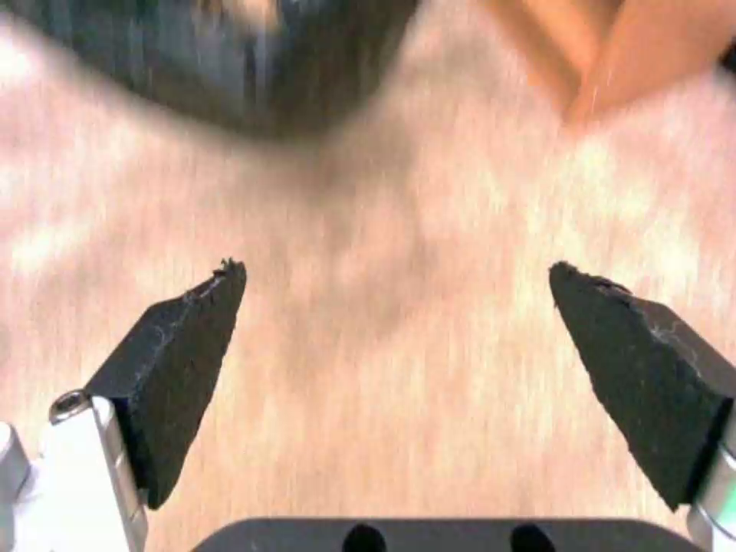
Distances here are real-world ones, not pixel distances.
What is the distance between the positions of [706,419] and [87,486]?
109 millimetres

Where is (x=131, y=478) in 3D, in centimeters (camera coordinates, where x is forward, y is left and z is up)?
(7.1, 4.5, -2.9)

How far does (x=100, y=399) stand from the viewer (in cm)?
6.9

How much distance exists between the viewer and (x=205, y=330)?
9.6 centimetres

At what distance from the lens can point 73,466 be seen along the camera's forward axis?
6.0 centimetres

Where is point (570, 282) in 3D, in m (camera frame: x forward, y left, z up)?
(0.114, -0.061, -0.001)

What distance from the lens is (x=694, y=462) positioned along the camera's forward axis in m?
0.07

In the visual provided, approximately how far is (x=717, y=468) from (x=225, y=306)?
118 mm

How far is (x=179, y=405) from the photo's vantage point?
84 mm

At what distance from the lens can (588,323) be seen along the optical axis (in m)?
0.10

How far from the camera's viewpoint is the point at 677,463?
0.08 m

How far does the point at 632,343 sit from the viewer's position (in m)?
0.09

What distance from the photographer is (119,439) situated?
0.221ft

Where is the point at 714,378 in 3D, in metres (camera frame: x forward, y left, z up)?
(0.073, -0.067, -0.015)

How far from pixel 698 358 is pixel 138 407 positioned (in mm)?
112
